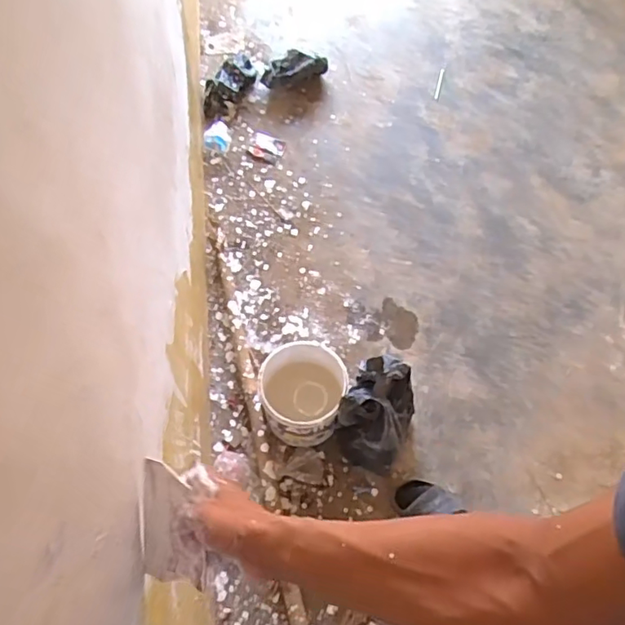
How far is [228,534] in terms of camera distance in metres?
0.513

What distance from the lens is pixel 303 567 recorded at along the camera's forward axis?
492 millimetres

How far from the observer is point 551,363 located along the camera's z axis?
1390 mm

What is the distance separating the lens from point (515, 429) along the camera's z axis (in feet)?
4.305

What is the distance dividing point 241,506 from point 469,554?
219 millimetres

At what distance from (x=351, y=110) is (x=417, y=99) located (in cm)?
21.3

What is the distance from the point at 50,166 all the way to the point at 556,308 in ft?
4.236

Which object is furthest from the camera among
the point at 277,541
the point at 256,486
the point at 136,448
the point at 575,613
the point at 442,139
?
the point at 442,139

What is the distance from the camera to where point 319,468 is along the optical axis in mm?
1244

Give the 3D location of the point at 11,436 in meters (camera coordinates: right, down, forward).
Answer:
(-0.188, 0.077, 0.357)

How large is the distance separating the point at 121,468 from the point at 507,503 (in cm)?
94.4

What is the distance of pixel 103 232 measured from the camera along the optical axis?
0.581m

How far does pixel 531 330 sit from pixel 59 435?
123.6 cm

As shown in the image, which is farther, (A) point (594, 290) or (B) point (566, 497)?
(A) point (594, 290)

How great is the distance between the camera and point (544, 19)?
6.335 feet

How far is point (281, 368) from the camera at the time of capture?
1.209 m

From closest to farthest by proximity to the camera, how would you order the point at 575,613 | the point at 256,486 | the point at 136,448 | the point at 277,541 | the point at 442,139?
the point at 575,613
the point at 277,541
the point at 136,448
the point at 256,486
the point at 442,139

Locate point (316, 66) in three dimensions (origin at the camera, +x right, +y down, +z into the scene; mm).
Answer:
(13, -731, 1702)

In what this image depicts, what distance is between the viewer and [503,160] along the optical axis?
1.639 meters

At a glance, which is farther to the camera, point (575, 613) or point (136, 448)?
point (136, 448)

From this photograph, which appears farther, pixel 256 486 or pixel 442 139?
pixel 442 139

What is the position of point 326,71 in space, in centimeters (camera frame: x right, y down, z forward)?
(4.3, -73.2, 174.1)

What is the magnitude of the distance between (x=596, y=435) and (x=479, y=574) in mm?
1069
